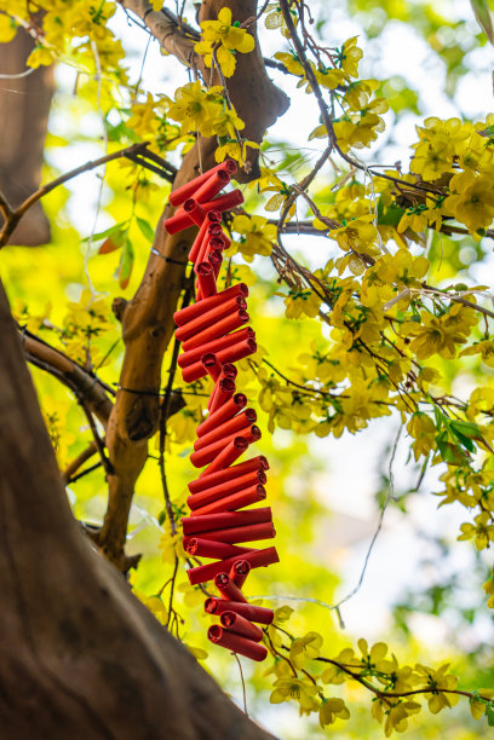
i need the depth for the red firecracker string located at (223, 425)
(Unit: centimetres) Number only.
74.4
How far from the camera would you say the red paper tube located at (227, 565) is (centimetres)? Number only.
72.2
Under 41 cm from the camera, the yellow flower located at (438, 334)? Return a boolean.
False
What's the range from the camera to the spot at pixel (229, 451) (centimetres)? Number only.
73.0
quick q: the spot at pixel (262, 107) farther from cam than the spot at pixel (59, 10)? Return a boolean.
False
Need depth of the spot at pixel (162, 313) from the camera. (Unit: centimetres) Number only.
99.3
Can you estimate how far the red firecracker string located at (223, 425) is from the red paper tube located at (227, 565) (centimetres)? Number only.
10.0
